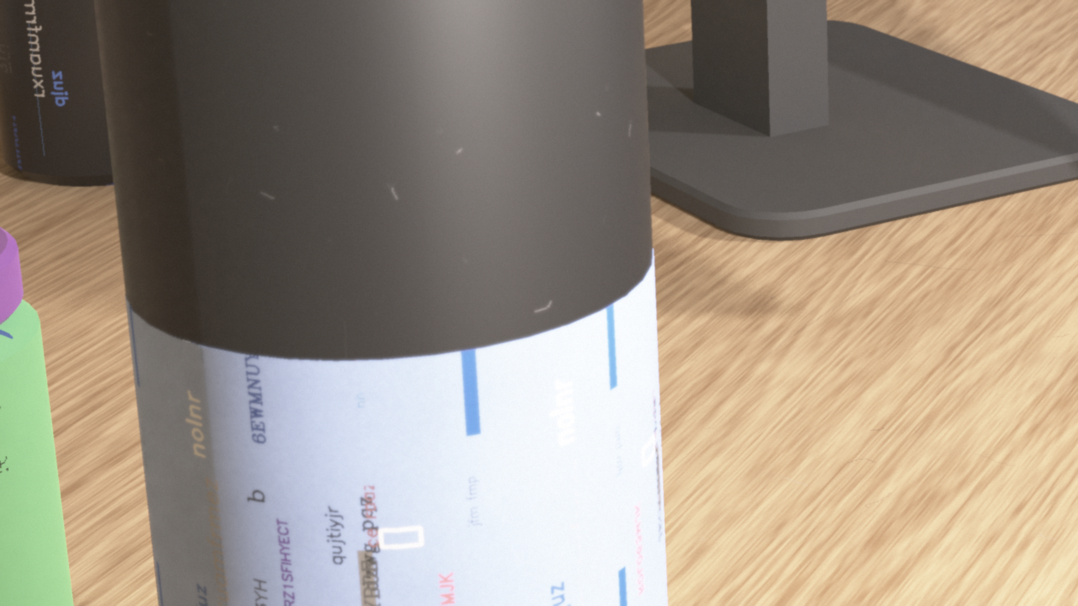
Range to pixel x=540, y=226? 43.6 centimetres
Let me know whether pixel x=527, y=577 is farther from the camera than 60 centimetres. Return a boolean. false
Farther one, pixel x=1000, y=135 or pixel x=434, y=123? pixel x=1000, y=135
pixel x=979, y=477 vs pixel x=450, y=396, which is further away pixel x=979, y=477
